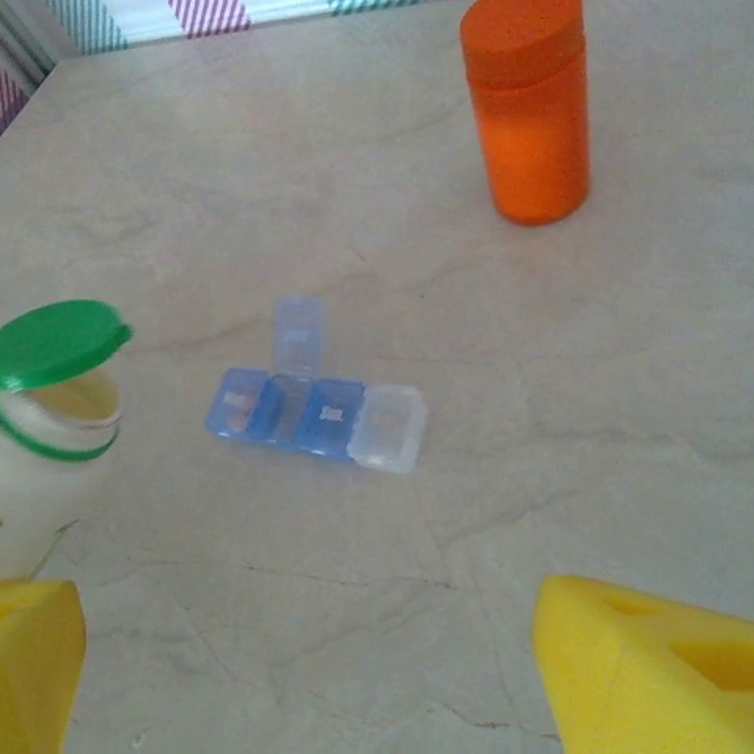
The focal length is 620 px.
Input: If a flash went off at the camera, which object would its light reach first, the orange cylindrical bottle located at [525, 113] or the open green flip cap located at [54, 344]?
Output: The open green flip cap
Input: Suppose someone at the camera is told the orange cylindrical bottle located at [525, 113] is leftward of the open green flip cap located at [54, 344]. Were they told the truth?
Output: No
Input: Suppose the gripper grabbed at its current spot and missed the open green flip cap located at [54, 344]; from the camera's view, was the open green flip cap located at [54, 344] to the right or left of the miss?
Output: Left
